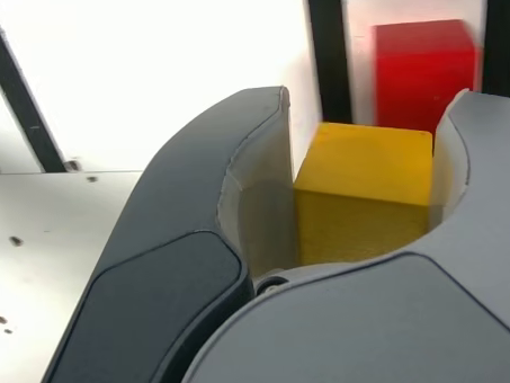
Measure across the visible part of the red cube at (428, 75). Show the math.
Actual size ≈ 4.0 cm
Edges: (375, 77), (478, 75)
Size in the image = √((478 - 375)² + (77 - 75)²) = 103 px
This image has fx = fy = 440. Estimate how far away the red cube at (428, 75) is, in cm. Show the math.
Depth = focal length · actual size / size in the image = 440 · 4.0 / 103 = 17.1 cm
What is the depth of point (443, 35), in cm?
18.6
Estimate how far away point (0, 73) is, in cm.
25.6
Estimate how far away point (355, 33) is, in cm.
21.0
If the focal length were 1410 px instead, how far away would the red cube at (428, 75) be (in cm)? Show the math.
Depth = focal length · actual size / size in the image = 1410 · 4.0 / 103 = 54.8 cm
